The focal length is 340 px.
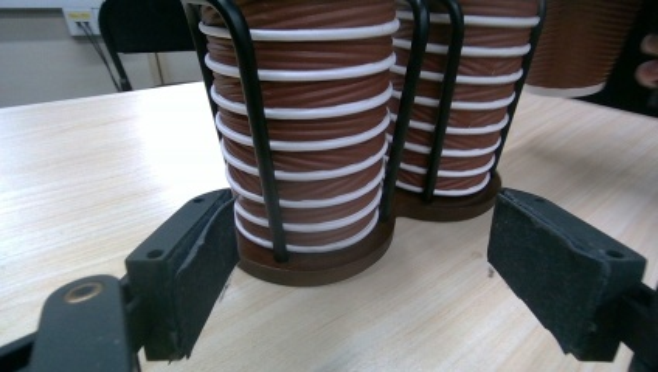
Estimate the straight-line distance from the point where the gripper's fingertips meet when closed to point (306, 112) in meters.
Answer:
0.045

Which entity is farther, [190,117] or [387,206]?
[190,117]

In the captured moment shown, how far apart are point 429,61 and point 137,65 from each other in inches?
57.16

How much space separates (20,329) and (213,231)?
0.126m

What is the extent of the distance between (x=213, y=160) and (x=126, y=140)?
10.1cm

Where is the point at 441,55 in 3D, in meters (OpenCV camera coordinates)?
(0.060, -0.070, 0.179)

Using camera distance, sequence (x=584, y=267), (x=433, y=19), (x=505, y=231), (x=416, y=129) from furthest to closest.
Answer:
(x=416, y=129) > (x=433, y=19) > (x=505, y=231) > (x=584, y=267)

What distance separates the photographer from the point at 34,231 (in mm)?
202

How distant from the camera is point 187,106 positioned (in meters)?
0.404

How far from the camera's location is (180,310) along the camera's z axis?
68 mm

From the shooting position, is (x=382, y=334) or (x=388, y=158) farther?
(x=388, y=158)

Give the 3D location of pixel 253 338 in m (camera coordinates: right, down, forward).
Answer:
(-0.033, 0.066, 0.146)

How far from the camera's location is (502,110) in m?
0.200

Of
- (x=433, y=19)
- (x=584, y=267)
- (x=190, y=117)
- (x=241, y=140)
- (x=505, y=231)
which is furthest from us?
(x=190, y=117)

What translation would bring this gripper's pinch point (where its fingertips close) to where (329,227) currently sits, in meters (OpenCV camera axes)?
(-0.009, 0.012, 0.051)

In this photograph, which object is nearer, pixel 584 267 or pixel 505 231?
pixel 584 267

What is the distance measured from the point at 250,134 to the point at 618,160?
1.116ft

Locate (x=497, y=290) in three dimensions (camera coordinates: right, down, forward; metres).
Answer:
(0.086, 0.053, 0.171)

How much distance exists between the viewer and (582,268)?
6.6 centimetres

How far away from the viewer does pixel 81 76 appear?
123.1 cm

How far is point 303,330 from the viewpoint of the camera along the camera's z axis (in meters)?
0.149

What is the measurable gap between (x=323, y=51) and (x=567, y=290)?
10.3cm

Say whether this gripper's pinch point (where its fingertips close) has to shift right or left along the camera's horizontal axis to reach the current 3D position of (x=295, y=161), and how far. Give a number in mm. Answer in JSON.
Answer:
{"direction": "left", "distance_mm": 24}

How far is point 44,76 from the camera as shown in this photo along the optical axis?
117.3 cm

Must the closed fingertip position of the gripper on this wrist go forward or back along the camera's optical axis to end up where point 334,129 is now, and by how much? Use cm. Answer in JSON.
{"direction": "forward", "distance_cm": 2.7}

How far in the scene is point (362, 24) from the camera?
0.408ft

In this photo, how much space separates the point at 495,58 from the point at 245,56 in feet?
0.438
